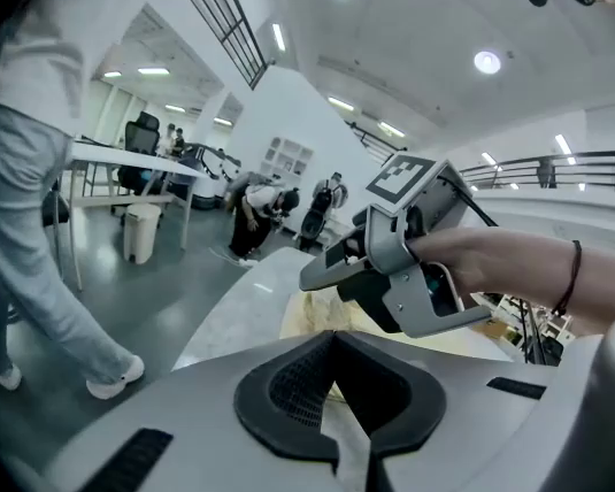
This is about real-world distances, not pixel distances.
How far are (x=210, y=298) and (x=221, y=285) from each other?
0.197 metres

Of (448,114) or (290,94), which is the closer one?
(290,94)

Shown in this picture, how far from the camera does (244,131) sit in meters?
3.534

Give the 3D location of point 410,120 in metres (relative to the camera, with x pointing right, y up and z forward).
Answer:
(4.117, 5.284, 5.470)

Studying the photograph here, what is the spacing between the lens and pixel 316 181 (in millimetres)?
3684

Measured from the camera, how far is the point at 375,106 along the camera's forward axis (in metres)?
5.806

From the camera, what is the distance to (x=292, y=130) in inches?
135.55

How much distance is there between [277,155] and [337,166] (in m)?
1.325

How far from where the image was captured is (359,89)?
525.9 centimetres

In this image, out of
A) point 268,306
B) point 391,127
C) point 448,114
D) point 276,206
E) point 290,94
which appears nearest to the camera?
point 268,306

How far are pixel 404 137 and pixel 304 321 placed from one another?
30.797ft

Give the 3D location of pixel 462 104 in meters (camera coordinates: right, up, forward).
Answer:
(4.732, 4.598, 3.237)

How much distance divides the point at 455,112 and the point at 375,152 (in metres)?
3.332

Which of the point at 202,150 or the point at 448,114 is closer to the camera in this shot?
the point at 202,150

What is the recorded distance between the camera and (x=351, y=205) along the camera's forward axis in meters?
3.807

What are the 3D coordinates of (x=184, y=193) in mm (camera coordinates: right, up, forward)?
(-2082, 863, 2610)

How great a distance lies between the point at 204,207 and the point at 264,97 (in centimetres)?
290.9

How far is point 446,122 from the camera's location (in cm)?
442.7

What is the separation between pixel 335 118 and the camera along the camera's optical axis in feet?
10.959

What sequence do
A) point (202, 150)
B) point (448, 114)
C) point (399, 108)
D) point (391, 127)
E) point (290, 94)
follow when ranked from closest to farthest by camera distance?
1. point (202, 150)
2. point (290, 94)
3. point (448, 114)
4. point (399, 108)
5. point (391, 127)

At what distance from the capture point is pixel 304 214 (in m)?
3.848

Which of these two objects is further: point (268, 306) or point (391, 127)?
point (391, 127)

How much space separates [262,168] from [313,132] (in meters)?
1.358
